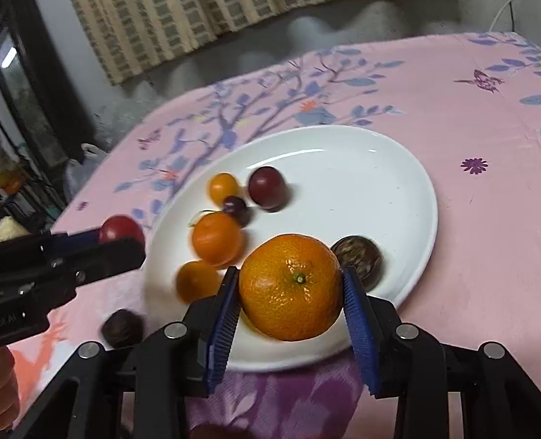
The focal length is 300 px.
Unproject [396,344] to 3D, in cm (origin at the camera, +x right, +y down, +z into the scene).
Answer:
(3.4, 3.5, 7.3)

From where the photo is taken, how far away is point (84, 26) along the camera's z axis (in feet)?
3.093

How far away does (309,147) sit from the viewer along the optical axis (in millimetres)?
317

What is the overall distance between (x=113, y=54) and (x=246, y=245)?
50.70 inches

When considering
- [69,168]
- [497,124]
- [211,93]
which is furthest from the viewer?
[69,168]

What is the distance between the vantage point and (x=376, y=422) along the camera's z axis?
0.441 feet

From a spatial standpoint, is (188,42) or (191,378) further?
(188,42)

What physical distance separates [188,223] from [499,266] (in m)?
0.287

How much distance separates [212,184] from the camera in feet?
0.994

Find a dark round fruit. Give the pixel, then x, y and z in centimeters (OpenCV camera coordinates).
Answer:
(123, 328), at (-13.4, 9.9, 23.7)

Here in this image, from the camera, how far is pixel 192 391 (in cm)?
6.9

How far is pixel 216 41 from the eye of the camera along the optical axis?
986mm

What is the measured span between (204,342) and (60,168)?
195.1 centimetres

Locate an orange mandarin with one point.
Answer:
[291,286]

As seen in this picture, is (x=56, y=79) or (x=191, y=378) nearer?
(x=191, y=378)

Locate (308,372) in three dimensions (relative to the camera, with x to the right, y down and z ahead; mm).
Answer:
(23, 99, 174)

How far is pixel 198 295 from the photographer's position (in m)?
0.214

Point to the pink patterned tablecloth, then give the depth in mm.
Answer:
(535, 218), 162 mm

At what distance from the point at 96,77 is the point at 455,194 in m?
1.638

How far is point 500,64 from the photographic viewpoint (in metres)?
0.318
